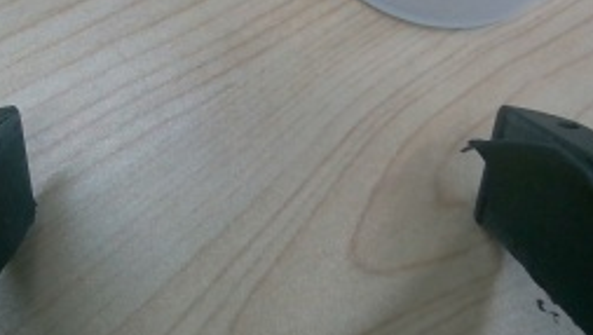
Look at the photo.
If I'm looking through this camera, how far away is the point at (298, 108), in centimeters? About 10.9cm
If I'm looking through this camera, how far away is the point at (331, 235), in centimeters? About 10.1cm
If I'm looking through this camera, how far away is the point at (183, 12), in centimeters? About 11.4cm
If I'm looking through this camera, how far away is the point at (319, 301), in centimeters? About 9.6cm
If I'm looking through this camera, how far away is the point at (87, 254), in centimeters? About 9.2cm
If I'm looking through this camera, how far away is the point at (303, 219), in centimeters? About 10.1cm
